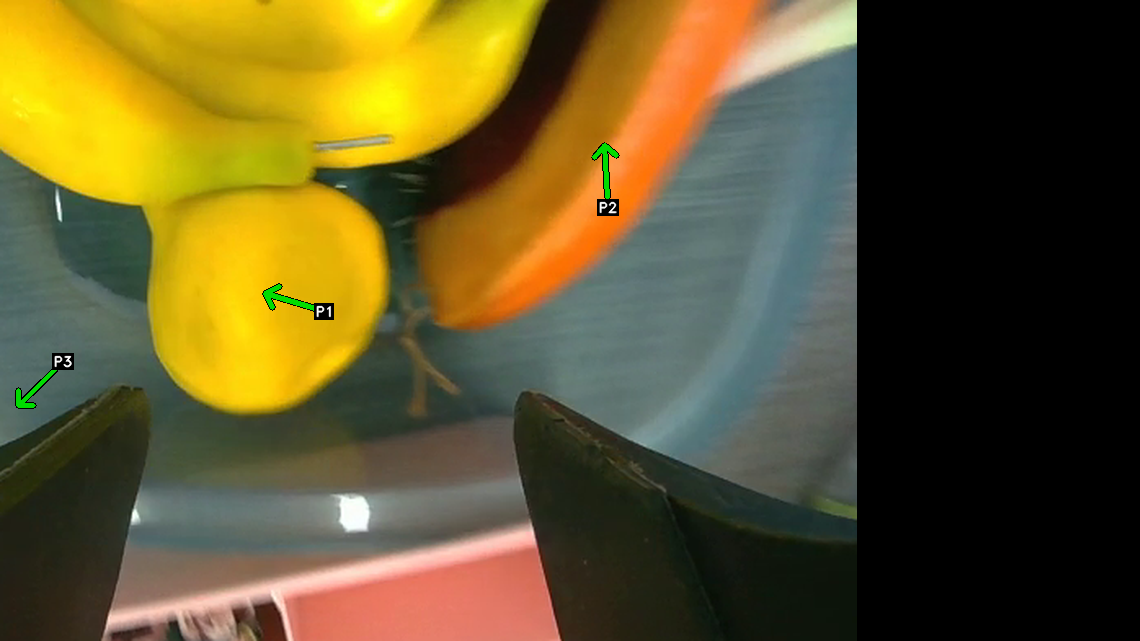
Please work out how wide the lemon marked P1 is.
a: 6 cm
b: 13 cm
a
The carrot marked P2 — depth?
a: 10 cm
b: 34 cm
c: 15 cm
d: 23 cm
c
